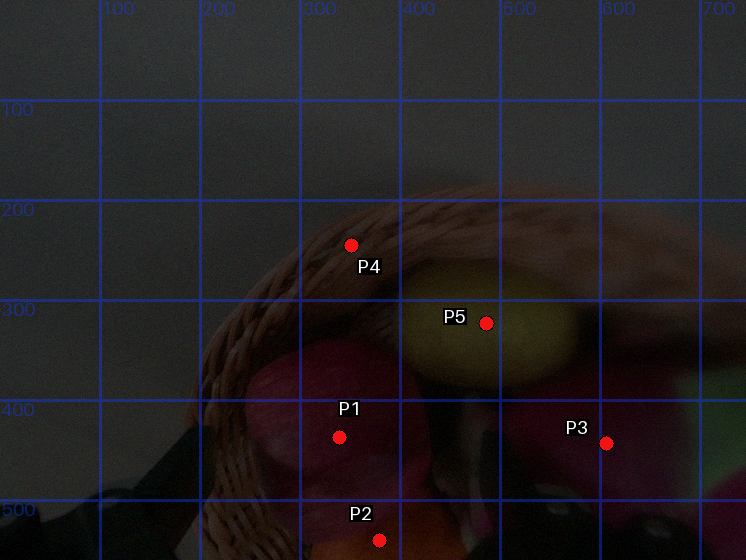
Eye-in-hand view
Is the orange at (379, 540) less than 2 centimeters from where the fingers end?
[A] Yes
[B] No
B
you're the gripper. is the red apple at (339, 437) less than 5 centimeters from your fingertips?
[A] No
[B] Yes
B
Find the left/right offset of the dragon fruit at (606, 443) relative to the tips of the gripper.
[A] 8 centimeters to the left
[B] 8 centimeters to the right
B
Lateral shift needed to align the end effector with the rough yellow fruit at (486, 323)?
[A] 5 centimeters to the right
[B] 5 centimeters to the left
A
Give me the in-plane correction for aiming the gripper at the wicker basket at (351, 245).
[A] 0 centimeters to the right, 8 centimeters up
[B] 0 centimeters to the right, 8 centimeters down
A
